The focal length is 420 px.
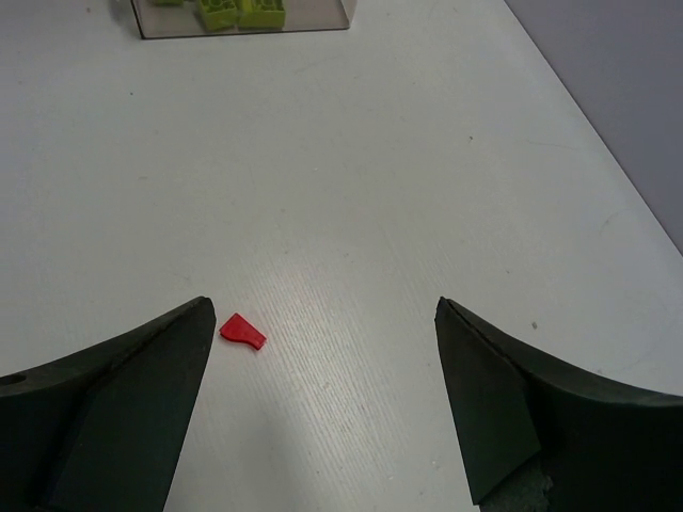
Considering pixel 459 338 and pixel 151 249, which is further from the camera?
pixel 151 249

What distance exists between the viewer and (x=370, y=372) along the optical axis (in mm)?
342

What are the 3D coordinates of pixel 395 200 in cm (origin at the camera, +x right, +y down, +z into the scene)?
(5.2, -6.1, 40.6)

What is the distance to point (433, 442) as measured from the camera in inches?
13.08

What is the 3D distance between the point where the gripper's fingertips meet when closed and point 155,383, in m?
0.062

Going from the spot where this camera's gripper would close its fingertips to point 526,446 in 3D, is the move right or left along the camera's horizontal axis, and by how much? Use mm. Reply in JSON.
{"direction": "right", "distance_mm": 42}

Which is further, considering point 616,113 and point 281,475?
point 616,113

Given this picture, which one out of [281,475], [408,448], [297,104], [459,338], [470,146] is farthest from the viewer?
[470,146]

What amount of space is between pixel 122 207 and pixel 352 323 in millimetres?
216

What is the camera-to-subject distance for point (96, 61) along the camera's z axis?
392 millimetres

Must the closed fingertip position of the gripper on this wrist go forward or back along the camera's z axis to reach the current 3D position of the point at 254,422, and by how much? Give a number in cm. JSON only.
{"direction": "forward", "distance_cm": 16.1}

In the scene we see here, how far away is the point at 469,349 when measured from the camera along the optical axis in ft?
0.377

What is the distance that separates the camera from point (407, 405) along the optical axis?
1.110 ft

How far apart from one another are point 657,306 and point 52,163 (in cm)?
58.9

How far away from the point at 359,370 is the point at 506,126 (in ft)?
1.065

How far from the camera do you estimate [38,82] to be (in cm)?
37.3

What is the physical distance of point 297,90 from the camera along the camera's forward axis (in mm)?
429

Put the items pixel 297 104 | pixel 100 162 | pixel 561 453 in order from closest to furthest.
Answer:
pixel 561 453 → pixel 100 162 → pixel 297 104

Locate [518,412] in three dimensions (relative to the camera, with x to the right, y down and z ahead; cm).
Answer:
(3.6, 3.0, 8.4)

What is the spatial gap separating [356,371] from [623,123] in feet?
1.354

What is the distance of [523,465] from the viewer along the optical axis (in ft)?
0.267

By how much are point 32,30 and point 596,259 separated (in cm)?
59.8

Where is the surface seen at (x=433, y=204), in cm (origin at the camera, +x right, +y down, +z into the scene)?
(9.1, -5.8, 41.3)

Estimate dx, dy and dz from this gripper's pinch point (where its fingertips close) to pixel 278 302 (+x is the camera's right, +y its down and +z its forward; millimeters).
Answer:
(-46, 16, 197)

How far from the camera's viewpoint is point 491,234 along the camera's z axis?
1.362ft

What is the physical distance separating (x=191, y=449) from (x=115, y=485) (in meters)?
0.233

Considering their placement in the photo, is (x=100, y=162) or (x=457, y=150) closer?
(x=100, y=162)
